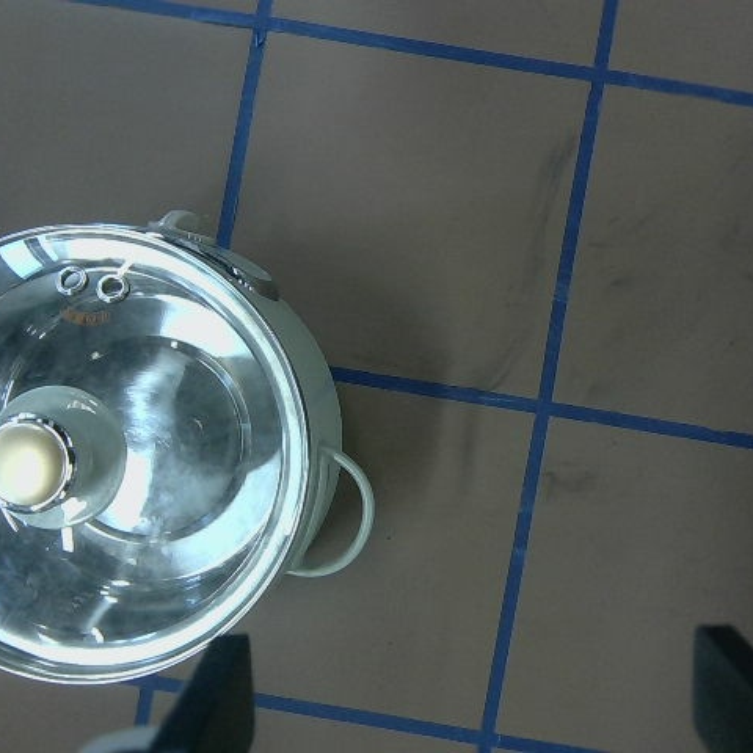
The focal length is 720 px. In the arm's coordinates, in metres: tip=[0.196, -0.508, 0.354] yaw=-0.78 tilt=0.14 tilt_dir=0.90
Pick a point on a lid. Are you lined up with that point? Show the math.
Lid: pixel (107, 440)
Spot straight below the gripper: (440, 482)
Error right in the picture ≈ -0.162 m
Error up in the picture ≈ 0.040 m
Picture right, in the arm's axes = (cos(yaw), sin(yaw)) = (cos(-0.78), sin(-0.78)) = (0.711, -0.703)
Picture up, in the arm's axes = (-sin(yaw), cos(yaw)) = (0.703, 0.711)
Move = error right × picture right + error up × picture up = -0.162 × (0.711, -0.703) + 0.040 × (0.703, 0.711) = (-0.087, 0.142) m
Goal = tip + move = (0.196, -0.508) + (-0.087, 0.142) = (0.109, -0.366) m
Length of the move = √((-0.087)² + 0.142²) = 0.167 m
Lined up (within 0.02 m)? 0.167 ≥ 0.02, so no
